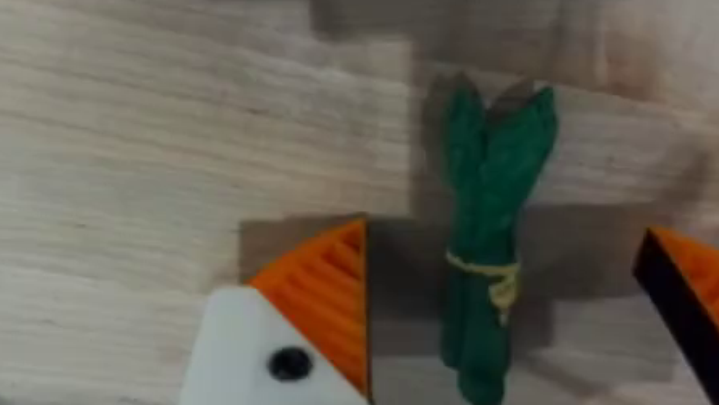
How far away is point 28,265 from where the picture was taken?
196mm

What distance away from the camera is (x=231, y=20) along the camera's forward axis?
17.7cm

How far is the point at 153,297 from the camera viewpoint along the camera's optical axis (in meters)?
0.20

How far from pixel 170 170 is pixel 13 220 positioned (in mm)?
54

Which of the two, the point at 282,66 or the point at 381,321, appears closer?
the point at 282,66

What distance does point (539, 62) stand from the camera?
18.5 cm

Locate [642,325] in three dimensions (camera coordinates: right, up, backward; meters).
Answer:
(0.104, -0.045, -0.214)

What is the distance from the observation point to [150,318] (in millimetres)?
204

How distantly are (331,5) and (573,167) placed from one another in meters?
0.09

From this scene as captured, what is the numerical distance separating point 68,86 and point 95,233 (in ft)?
0.15

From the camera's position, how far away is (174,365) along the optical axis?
21.0 centimetres

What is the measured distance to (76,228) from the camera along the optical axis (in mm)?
194

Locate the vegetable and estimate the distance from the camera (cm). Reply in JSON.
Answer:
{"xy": [490, 257], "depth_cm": 18.0}

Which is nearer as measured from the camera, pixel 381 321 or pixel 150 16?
pixel 150 16

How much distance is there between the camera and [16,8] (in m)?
0.17

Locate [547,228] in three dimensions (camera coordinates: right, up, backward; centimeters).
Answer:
(6.5, -0.9, -20.1)

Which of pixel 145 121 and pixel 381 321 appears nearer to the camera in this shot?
pixel 145 121

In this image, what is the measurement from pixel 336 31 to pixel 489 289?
0.09 metres
